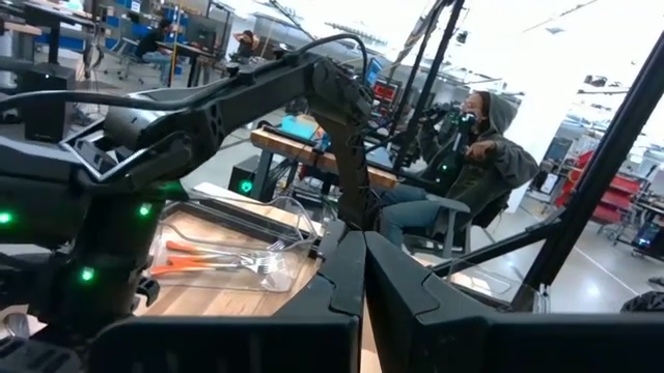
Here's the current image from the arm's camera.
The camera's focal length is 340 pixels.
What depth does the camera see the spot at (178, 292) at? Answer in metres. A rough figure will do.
0.48
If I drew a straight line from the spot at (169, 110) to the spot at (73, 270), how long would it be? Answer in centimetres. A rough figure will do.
15
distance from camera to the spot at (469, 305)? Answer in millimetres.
61
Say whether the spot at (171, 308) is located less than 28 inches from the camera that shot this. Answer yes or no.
Yes.
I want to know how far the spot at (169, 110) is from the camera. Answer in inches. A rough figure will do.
11
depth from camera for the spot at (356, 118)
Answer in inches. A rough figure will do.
17
